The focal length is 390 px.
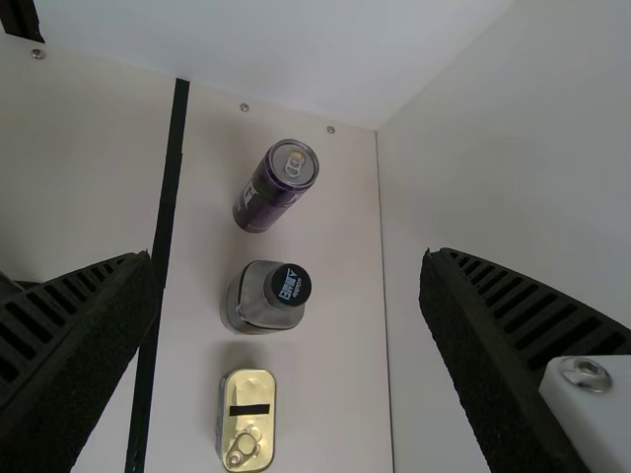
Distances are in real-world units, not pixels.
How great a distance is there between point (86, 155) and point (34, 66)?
0.416 feet

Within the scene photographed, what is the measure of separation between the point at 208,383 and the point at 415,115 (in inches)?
17.81

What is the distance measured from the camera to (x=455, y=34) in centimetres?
47.1

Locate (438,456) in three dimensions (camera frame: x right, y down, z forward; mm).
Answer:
(139, 253, 439)

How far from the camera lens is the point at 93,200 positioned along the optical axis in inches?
17.49

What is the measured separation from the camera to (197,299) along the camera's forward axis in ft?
1.511

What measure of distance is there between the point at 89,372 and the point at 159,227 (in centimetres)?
42.1

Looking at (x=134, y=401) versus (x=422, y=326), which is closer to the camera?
(x=134, y=401)

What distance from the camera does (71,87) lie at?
0.471m

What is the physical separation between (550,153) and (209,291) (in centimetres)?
39.3

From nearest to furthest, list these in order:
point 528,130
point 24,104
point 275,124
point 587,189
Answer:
point 587,189
point 528,130
point 24,104
point 275,124

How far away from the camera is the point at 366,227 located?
59.2 cm

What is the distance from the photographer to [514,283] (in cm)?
8.9

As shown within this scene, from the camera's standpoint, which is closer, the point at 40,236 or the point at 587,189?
the point at 587,189

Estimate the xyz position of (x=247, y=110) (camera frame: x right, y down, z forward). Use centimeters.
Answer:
(-10.0, -18.3, 56.7)

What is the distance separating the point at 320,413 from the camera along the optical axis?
481 millimetres

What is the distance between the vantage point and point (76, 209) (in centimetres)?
43.4

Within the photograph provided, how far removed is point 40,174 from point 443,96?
1.638 ft

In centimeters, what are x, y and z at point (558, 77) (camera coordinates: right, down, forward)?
(22.9, -15.0, 36.2)

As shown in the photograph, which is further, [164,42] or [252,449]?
[164,42]

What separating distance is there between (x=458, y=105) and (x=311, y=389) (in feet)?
1.316

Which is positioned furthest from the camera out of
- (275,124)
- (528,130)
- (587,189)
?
(275,124)

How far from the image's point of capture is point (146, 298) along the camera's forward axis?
0.331 feet
